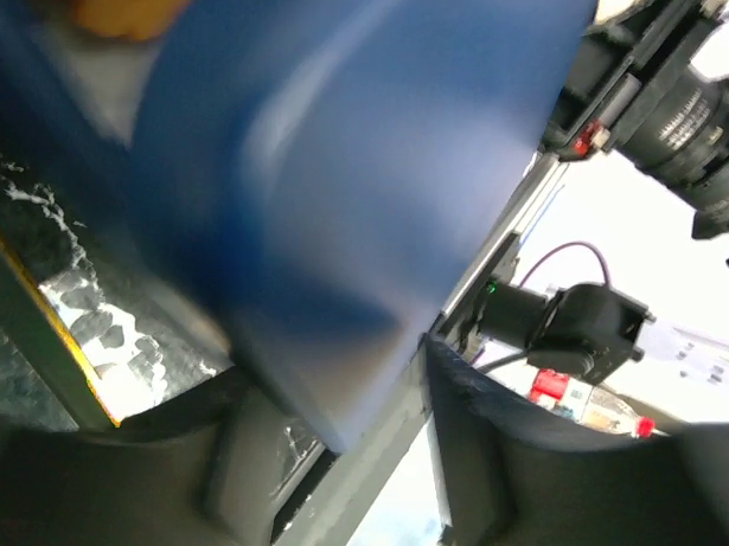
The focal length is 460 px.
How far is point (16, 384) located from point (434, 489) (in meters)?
0.58

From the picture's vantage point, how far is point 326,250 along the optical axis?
0.10m

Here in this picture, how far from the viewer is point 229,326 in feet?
0.30

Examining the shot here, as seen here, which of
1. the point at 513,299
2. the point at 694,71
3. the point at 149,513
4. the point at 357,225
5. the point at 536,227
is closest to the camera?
the point at 149,513

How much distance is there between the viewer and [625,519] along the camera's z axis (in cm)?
6.4

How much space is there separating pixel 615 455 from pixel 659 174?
271 millimetres

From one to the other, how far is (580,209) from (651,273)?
146 mm

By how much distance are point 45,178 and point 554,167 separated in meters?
0.60

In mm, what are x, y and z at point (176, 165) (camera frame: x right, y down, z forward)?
(-32, -19, 79)

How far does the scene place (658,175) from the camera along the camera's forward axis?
28.0cm

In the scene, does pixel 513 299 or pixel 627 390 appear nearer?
pixel 627 390

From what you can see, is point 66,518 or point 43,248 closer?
point 66,518

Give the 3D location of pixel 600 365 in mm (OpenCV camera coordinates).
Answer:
(210, 82, 410)

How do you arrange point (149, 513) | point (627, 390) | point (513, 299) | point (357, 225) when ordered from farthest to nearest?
point (513, 299), point (627, 390), point (357, 225), point (149, 513)

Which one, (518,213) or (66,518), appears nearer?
(66,518)

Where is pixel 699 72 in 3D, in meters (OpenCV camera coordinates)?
(0.186, -0.111, 0.255)

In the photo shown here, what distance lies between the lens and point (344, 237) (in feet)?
0.33

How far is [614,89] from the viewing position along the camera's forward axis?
0.831 ft

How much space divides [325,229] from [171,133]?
3.3 cm

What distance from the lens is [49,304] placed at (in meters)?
0.14

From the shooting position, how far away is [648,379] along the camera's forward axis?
394 millimetres

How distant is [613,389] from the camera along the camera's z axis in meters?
0.42

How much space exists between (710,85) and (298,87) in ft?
0.93
